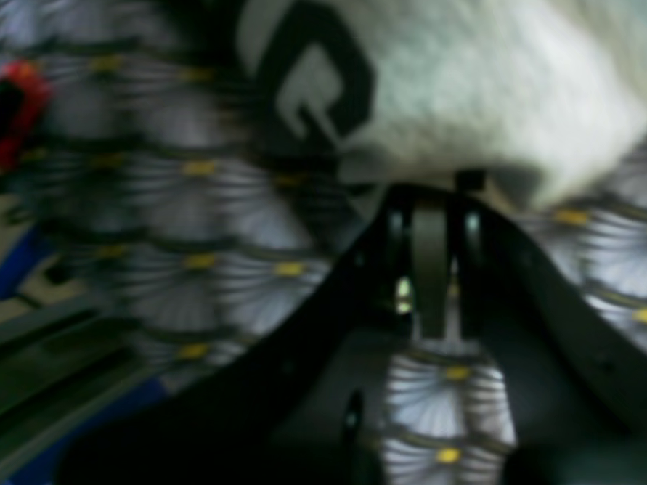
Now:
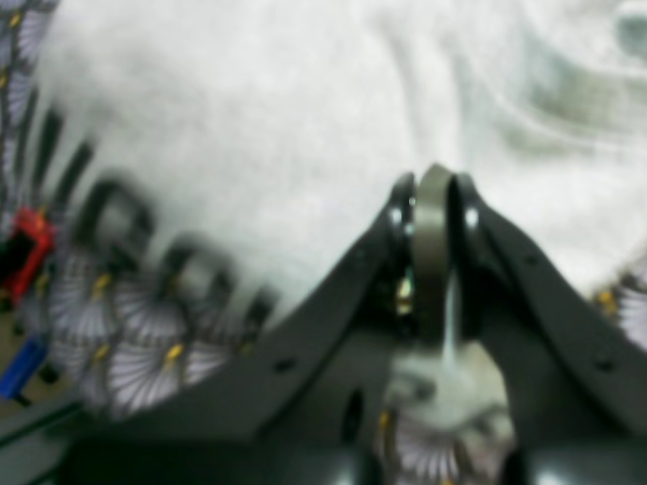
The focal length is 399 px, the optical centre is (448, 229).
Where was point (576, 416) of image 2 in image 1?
on the gripper
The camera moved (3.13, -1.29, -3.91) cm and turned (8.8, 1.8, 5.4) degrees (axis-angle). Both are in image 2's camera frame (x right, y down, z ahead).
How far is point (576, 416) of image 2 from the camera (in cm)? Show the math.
Match in image 1: it moves with the camera, so can't triangulate
Estimated depth: about 5.7 cm
